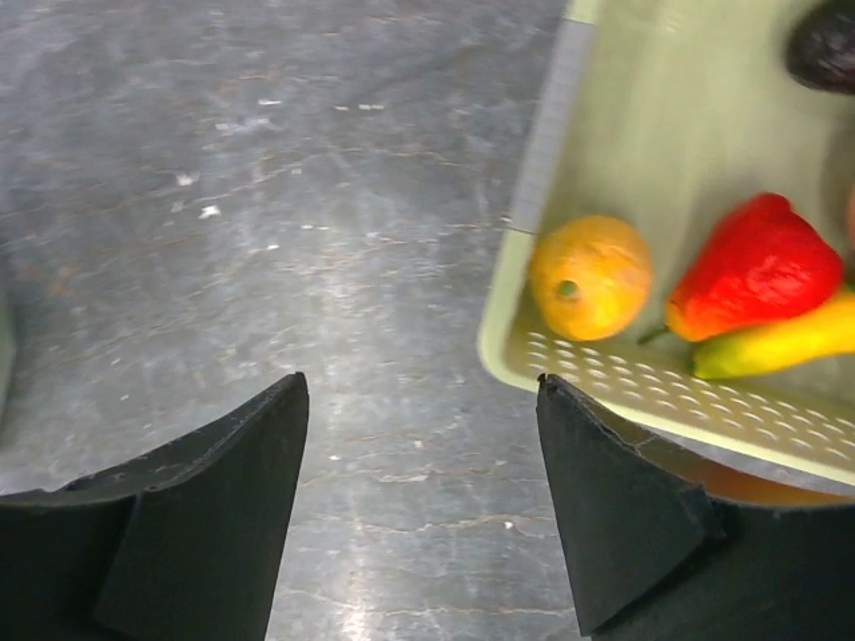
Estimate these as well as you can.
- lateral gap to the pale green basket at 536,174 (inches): right 1.8
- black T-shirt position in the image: not in view
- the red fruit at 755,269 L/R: right
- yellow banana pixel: 788,341
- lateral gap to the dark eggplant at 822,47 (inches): right 6.7
